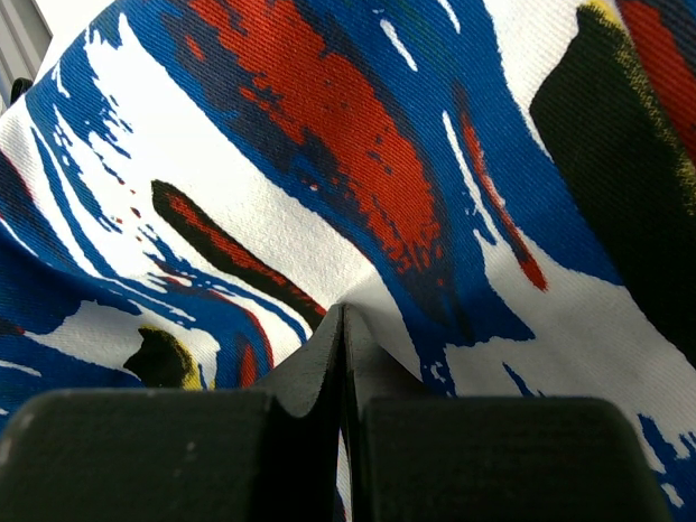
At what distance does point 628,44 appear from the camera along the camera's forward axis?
0.08 m

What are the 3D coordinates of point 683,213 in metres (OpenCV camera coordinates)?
(0.064, -0.009, 0.082)

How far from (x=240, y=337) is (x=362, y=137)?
0.311ft

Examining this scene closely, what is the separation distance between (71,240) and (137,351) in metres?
0.05

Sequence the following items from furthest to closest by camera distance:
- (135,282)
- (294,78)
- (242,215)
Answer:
(135,282) → (242,215) → (294,78)

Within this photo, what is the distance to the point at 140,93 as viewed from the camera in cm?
11.3

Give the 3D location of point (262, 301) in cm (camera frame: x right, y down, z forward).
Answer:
(-2.9, 1.4, 15.1)

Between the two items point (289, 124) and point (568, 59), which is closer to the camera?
point (568, 59)

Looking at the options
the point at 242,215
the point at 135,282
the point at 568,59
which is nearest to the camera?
the point at 568,59

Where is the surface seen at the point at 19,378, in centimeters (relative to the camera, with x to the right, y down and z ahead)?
(-10.9, 3.9, 14.4)

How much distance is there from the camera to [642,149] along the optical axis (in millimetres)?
81

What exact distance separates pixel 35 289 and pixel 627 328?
0.563 feet

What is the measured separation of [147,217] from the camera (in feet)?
0.43

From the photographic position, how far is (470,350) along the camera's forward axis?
0.394 feet

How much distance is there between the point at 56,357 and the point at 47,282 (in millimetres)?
27

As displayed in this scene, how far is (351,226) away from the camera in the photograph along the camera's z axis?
0.405 feet

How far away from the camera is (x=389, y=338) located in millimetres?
135

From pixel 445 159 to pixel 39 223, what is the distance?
126 millimetres

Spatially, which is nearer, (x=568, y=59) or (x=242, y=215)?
(x=568, y=59)

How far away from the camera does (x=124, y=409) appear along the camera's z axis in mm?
34

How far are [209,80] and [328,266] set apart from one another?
0.06m

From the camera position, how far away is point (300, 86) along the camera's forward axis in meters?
0.10
